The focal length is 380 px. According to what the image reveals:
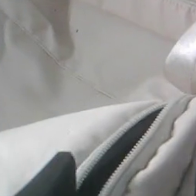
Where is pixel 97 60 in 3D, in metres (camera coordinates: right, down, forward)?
(0.000, -0.035, 0.359)

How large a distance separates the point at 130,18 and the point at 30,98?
121 mm

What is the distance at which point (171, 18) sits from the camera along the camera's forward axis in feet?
0.998

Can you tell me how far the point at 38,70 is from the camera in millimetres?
378

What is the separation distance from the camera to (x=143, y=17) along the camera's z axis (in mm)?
324

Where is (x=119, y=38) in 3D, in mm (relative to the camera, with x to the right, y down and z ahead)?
(19, -55, 345)

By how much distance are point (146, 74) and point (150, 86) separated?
0.039 feet

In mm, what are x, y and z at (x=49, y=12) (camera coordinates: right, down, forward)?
(-49, -87, 392)

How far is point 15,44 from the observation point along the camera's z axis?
39.2 cm

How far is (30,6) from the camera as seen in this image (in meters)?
0.388

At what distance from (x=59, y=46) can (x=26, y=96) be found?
0.059 metres

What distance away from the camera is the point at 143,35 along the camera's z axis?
327 mm

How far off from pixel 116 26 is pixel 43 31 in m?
0.079

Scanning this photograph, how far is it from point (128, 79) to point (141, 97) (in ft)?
0.076

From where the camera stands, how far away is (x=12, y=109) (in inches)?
14.53

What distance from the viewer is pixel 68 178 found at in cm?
10.6

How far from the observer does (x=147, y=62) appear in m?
0.322
